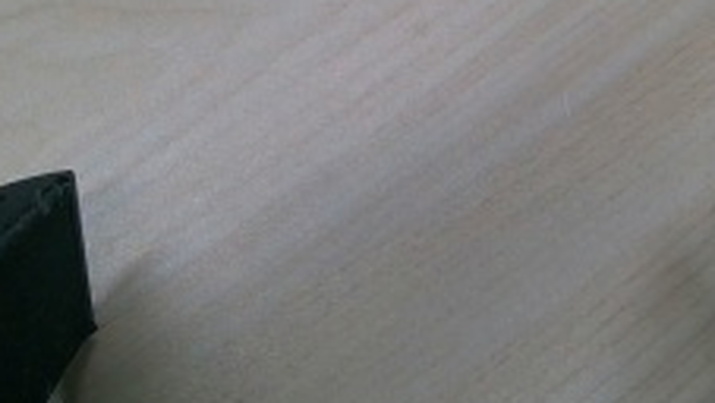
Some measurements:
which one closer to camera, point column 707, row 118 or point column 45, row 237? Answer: point column 45, row 237
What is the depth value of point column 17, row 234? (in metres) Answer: 0.071m
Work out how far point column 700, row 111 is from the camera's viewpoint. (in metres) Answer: 0.111m
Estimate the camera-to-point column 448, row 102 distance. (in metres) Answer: 0.112m
